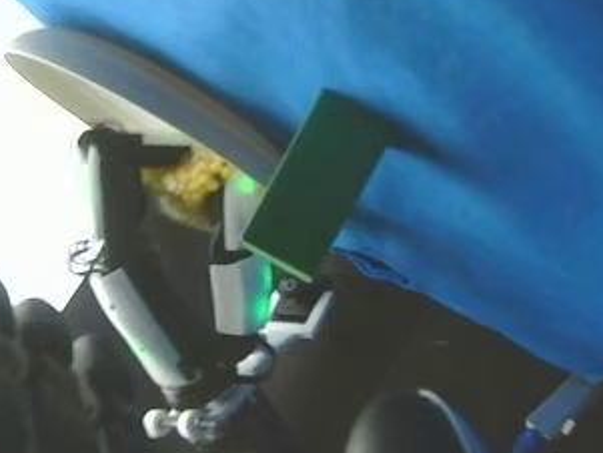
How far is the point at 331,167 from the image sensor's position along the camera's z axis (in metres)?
0.200

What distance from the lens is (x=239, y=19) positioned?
0.597 feet

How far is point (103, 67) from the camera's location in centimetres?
24.8

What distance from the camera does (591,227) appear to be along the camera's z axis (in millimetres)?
192

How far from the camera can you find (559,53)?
123 mm

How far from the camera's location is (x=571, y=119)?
0.143 meters

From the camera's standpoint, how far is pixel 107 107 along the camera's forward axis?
1.312ft

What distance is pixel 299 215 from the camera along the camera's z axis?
198 mm

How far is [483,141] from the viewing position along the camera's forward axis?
17.7 centimetres
